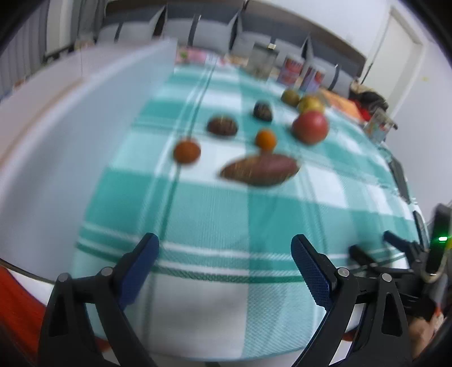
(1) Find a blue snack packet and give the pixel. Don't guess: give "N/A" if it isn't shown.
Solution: N/A
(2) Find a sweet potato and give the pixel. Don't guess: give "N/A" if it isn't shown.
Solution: (259, 170)
